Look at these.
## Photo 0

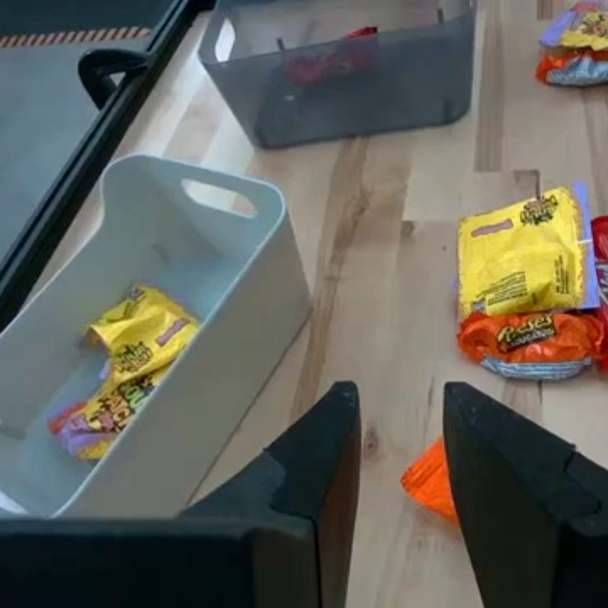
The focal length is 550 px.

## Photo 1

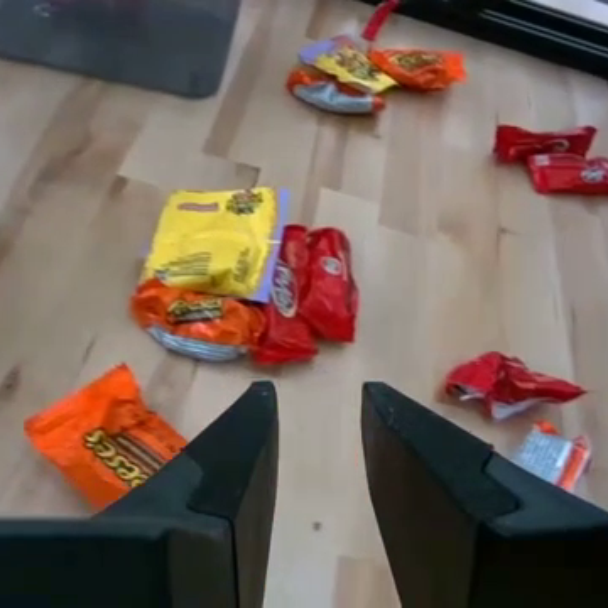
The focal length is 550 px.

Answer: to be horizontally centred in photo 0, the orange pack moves left.
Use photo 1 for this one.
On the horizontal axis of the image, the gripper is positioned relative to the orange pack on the right.
